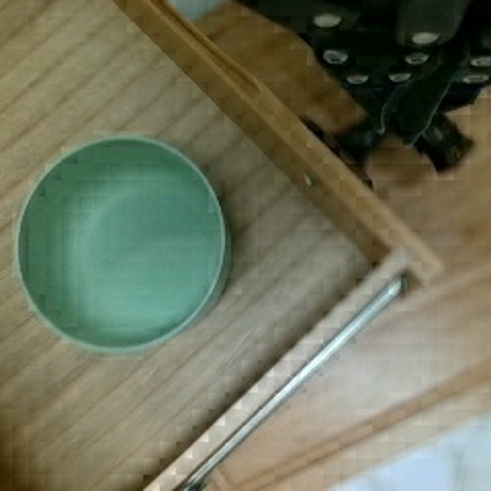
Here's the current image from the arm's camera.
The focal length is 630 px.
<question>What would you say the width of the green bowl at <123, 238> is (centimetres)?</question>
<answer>Approximately 11.6 centimetres.</answer>
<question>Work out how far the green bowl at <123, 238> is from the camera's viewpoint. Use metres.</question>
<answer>Approximately 0.377 metres.</answer>
